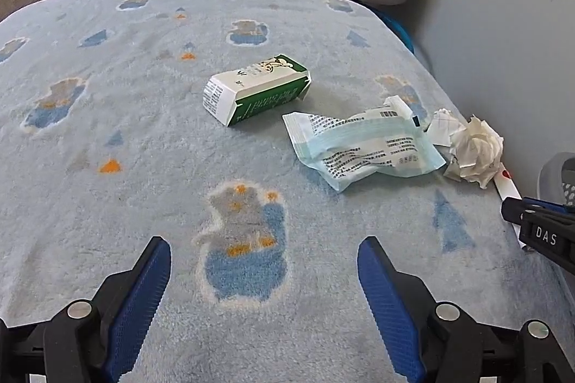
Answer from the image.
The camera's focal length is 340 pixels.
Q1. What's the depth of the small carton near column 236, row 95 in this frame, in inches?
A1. 9.4 in

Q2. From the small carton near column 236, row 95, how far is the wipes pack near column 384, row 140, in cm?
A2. 11.1 cm

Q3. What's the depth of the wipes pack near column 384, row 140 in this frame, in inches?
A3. 8.8 in

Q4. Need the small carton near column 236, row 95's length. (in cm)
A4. 9.4 cm

